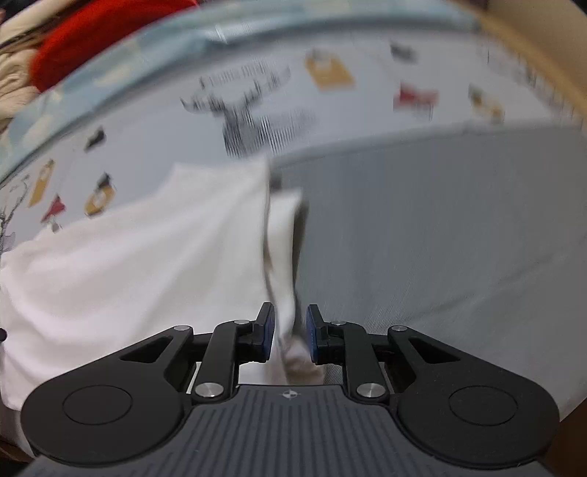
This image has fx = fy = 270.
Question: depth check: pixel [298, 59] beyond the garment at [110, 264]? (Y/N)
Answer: Y.

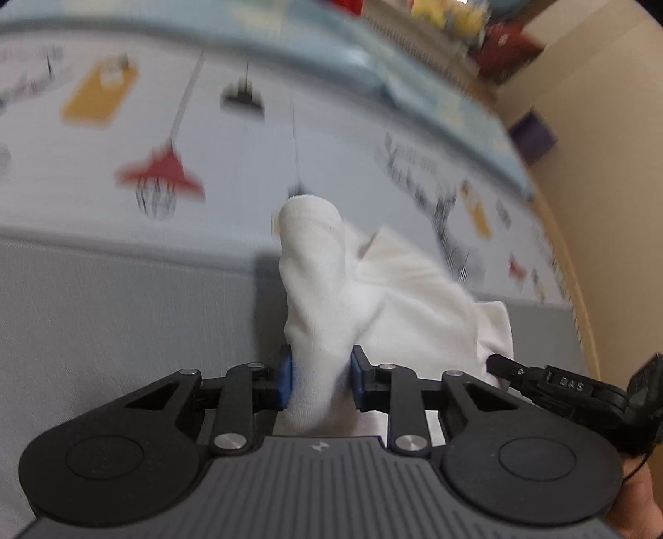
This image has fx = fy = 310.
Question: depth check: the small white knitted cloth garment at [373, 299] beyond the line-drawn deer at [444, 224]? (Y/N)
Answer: N.

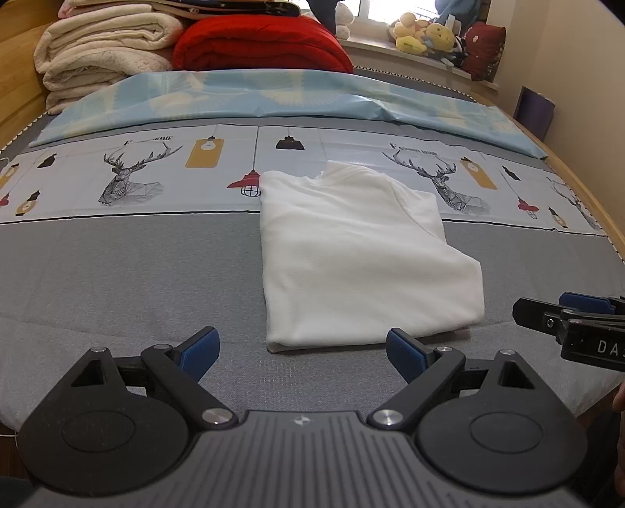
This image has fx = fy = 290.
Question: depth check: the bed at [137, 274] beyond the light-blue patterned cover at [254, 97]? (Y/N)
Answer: N.

